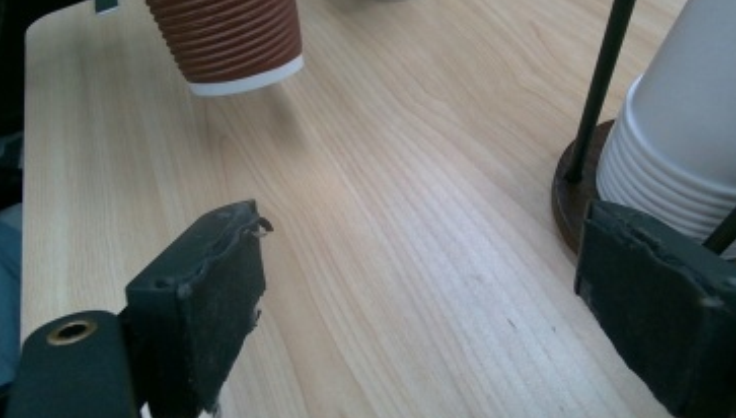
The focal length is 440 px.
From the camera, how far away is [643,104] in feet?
0.526

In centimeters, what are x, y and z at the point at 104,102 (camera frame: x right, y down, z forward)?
(-19.2, -7.8, 32.4)

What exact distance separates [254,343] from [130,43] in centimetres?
29.4

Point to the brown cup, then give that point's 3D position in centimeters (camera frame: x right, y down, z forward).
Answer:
[224, 21], at (-6.3, -8.2, 19.3)

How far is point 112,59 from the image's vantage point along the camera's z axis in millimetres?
356

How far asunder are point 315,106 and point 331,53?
0.055m

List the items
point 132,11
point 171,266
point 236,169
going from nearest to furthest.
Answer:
point 171,266 < point 236,169 < point 132,11

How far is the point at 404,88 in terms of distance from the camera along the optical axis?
0.282 m

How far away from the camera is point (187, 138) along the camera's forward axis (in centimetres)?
28.6

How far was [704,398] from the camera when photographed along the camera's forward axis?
0.066 metres

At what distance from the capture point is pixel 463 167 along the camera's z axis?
23.9cm

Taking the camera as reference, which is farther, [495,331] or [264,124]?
[264,124]

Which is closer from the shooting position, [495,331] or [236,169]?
[495,331]

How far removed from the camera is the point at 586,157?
8.45 inches

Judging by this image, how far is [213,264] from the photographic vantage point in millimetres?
74

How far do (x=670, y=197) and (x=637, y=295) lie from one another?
10.6cm

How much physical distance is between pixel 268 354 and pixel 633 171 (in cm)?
17.0

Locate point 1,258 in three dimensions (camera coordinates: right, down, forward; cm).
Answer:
(-22.2, 3.0, 27.3)
